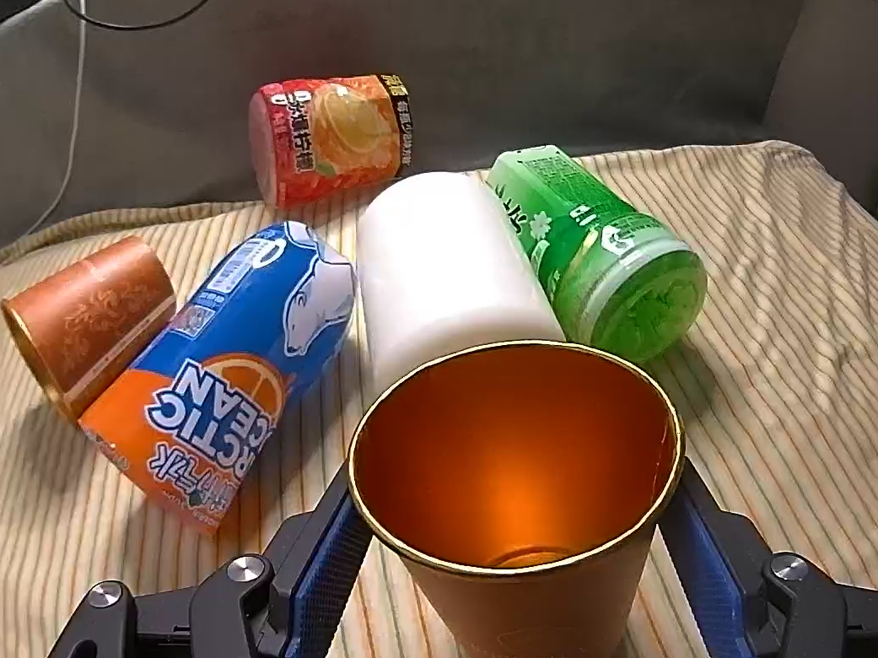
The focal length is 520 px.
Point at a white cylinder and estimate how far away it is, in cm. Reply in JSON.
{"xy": [444, 268], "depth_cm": 17.3}
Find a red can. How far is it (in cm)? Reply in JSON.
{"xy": [331, 137], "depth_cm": 27.9}
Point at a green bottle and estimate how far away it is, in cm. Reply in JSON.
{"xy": [596, 251], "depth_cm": 20.3}
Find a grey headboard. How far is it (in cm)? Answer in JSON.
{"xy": [444, 24], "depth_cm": 32.6}
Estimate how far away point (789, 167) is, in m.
0.387
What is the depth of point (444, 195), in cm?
20.1
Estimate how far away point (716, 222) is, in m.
0.322
